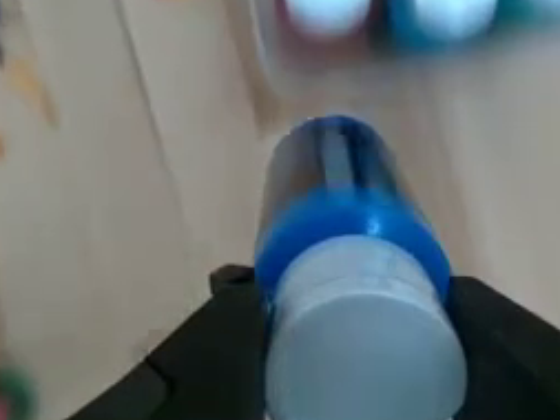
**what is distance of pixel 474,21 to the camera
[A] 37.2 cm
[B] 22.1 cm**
B

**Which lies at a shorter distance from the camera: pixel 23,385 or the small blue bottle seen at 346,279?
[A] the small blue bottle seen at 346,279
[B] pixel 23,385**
A

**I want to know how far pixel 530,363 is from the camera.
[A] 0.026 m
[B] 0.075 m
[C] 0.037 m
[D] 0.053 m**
B

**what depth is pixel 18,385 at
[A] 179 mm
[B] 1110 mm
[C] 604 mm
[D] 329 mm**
D

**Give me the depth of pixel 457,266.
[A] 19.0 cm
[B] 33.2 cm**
B

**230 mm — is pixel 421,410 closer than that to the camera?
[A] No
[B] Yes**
B

